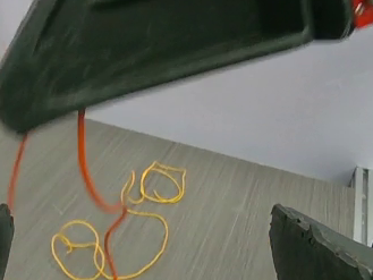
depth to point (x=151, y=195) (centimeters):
64
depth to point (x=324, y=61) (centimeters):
69
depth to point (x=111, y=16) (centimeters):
11
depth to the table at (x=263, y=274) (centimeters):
54
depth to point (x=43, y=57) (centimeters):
10
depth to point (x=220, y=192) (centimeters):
67
